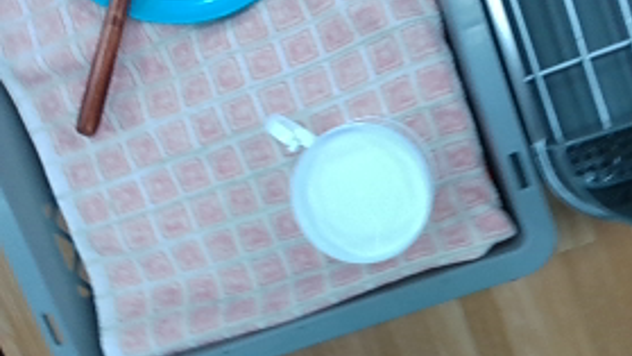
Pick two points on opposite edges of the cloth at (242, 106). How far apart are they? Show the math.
Real span ≈ 24.6 cm
Edge pixels: (46, 172), (442, 40)
Span in the image = √((442 - 46)² + (172 - 40)²) = 417 px
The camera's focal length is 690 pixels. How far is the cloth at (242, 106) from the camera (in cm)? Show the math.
Distance = focal length · real span / span in the image = 690 · 24.6 / 417 = 40.7 cm
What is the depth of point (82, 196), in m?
0.417
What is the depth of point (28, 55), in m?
0.401
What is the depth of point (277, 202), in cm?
40.0
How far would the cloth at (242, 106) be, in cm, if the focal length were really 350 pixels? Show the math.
Distance = focal length · real span / span in the image = 350 · 24.6 / 417 = 20.6 cm
